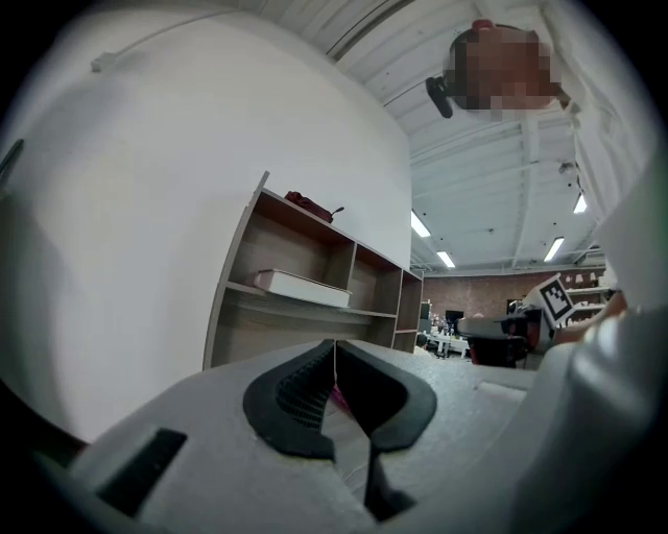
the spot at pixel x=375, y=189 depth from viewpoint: 83.0 centimeters.
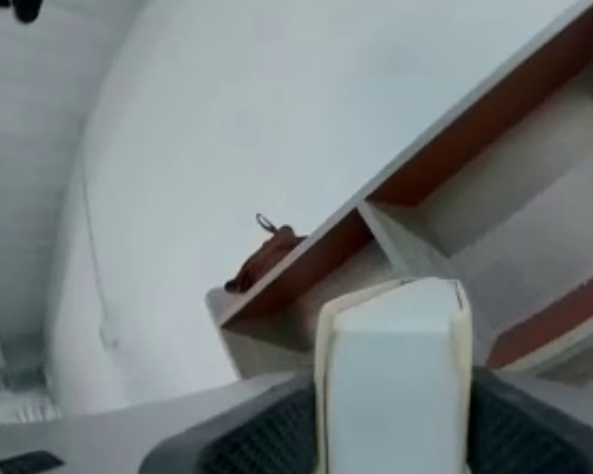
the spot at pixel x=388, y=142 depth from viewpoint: 44.4 centimeters.
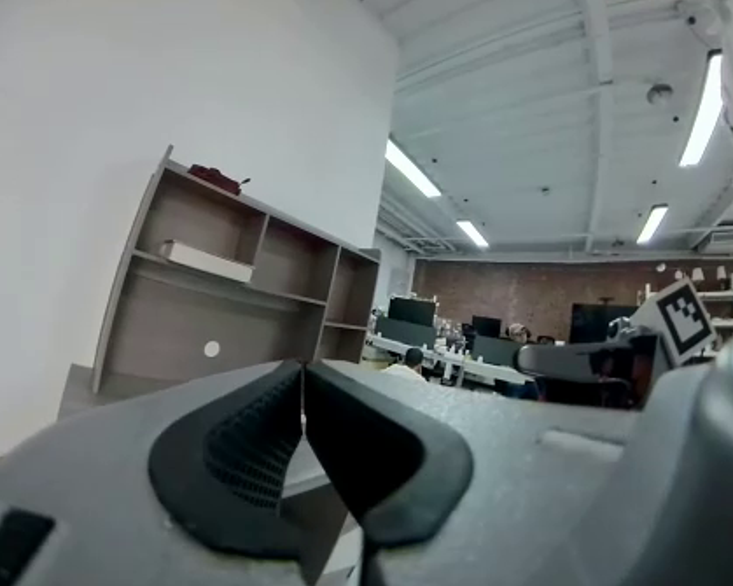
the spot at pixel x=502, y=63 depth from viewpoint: 152.6 centimeters.
